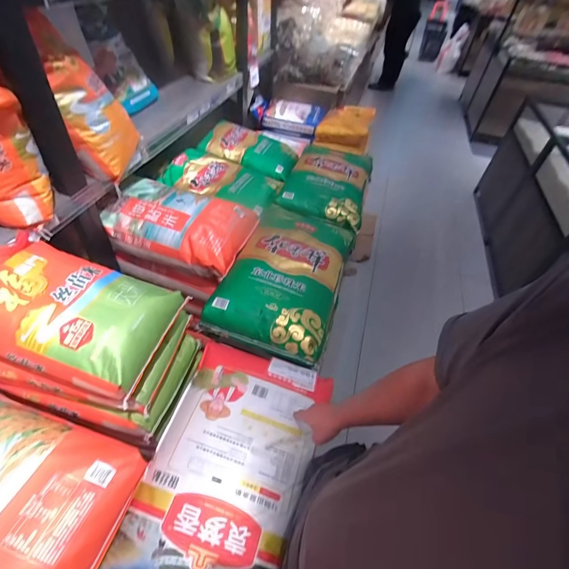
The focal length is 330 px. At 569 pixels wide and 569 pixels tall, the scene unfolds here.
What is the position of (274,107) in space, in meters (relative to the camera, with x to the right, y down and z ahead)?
(-0.064, -1.176, 2.214)

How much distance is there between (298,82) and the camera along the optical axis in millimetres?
2402

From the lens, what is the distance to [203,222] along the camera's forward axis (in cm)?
113.7

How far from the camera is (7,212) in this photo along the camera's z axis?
784mm

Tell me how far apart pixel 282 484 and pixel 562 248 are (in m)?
1.646

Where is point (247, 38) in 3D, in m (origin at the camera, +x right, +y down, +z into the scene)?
(-0.200, -1.321, 1.789)

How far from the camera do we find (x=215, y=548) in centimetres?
62.3

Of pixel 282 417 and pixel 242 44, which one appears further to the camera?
pixel 242 44

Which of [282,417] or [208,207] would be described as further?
[208,207]

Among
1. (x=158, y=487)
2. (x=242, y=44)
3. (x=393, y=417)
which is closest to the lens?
(x=393, y=417)

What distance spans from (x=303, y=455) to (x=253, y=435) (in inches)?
4.95

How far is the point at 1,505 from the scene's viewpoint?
1.904 ft

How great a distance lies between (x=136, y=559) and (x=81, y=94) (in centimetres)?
110.7

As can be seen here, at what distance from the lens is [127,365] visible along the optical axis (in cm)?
71.0

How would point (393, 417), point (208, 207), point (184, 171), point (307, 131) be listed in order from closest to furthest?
point (393, 417), point (208, 207), point (184, 171), point (307, 131)

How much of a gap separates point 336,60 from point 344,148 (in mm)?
938

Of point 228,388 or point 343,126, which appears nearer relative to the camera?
point 228,388

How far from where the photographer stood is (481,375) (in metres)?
0.289

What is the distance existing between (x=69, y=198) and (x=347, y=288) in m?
1.604

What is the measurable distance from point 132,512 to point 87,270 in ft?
1.741

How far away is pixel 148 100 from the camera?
137.2cm

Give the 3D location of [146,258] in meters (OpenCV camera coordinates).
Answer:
(-0.471, -0.088, 1.137)

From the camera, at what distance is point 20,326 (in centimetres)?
67.0
